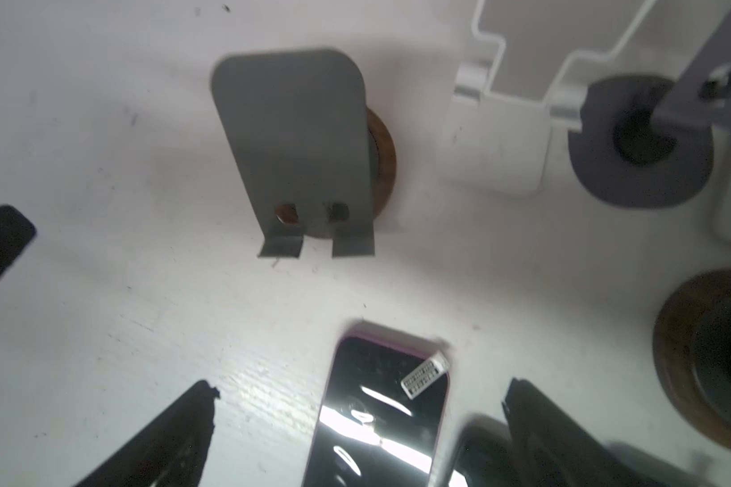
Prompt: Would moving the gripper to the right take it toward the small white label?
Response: Yes

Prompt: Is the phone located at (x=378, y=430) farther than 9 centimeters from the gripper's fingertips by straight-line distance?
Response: Yes

